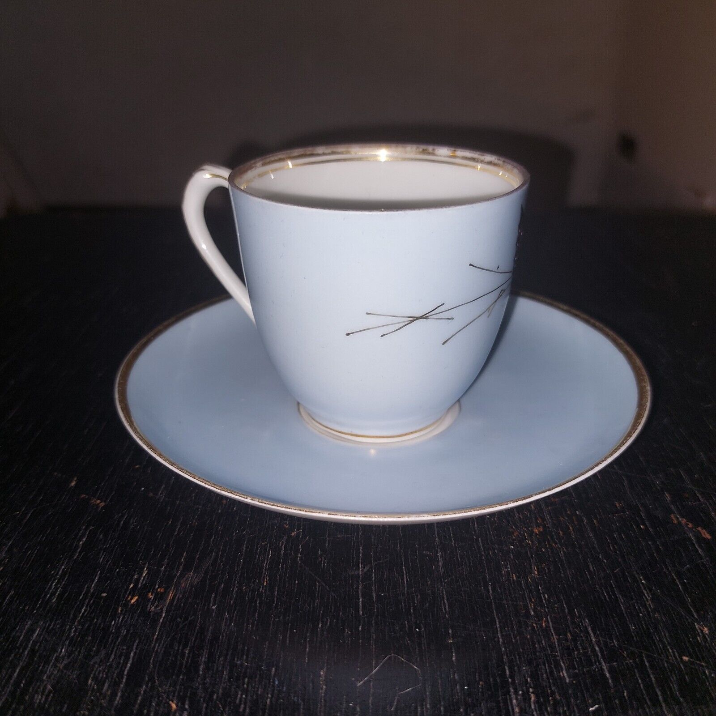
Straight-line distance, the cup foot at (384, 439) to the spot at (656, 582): 3 in.
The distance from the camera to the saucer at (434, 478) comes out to 9 in.
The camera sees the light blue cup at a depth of 8 in.
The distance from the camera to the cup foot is 10 in.
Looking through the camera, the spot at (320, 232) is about 8 in away.
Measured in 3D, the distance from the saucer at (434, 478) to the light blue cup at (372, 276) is 2 in.
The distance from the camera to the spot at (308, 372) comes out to 9 in.
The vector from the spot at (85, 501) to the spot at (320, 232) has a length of 4 in.
